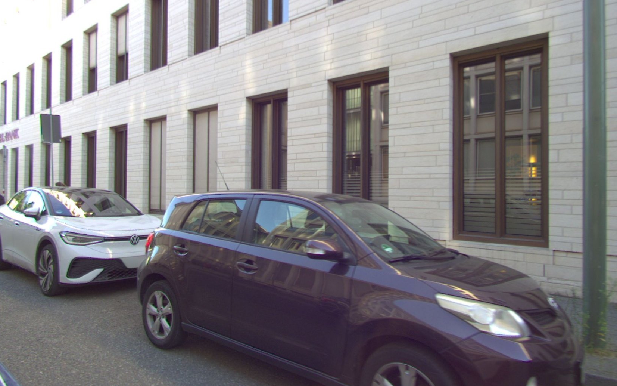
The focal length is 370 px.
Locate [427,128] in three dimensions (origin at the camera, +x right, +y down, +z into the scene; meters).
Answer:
(2.01, -1.07, 6.41)

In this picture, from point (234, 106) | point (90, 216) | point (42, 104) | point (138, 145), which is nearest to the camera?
point (90, 216)

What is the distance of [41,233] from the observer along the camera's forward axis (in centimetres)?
526

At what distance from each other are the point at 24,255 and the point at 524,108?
1182 cm

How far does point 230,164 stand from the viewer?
9.30 meters

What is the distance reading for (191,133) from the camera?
34.4ft

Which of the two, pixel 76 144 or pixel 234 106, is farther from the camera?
pixel 76 144

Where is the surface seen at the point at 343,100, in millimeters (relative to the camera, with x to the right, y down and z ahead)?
(731, -1892, 7867)

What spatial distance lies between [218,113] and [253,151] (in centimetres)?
148

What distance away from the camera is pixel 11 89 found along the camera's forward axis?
67.0 feet

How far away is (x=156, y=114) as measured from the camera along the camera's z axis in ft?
37.2

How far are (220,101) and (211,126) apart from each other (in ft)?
2.86

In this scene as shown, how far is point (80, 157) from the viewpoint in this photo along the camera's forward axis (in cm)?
1467

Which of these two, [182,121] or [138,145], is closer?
[182,121]

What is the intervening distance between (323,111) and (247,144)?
2.34 m

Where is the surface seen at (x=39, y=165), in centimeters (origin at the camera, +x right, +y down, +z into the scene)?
(-1313, -131, 1748)

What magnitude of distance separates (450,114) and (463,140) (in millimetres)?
530

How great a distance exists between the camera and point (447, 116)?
6.18 metres

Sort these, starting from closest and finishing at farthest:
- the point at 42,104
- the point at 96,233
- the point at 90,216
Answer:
the point at 96,233, the point at 90,216, the point at 42,104

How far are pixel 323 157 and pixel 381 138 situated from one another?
5745 millimetres

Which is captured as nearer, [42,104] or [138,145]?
[138,145]

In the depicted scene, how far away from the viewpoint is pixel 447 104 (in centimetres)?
616

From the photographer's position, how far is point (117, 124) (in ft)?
42.2
